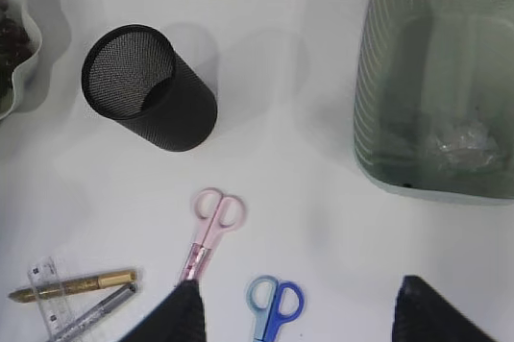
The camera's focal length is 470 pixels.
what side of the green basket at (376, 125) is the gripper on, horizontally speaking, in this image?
left
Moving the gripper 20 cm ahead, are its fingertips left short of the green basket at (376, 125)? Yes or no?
yes
